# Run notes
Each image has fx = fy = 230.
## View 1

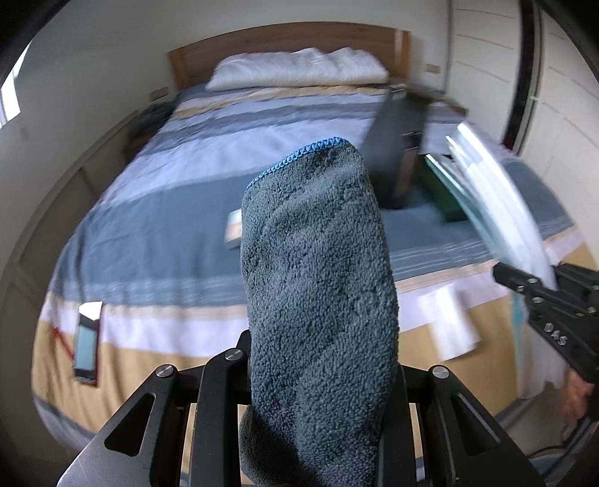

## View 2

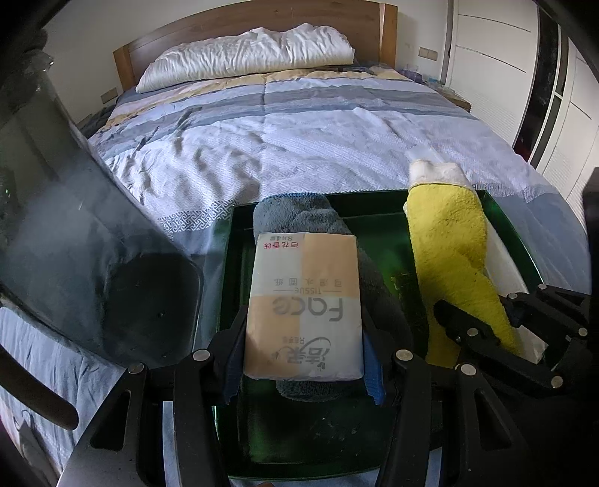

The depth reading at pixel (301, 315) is 9.6 cm.
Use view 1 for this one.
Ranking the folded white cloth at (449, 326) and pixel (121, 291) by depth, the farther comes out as pixel (121, 291).
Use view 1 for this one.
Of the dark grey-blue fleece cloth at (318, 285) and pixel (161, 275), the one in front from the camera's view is the dark grey-blue fleece cloth at (318, 285).
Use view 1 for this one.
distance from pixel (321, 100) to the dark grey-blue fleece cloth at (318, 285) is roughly 115.7 cm
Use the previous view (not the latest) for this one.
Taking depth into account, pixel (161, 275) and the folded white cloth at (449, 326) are 46.3 cm apart.
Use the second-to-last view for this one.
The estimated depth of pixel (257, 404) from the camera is 6.6 cm.
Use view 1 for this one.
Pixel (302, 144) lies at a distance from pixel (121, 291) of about 57.8 cm.
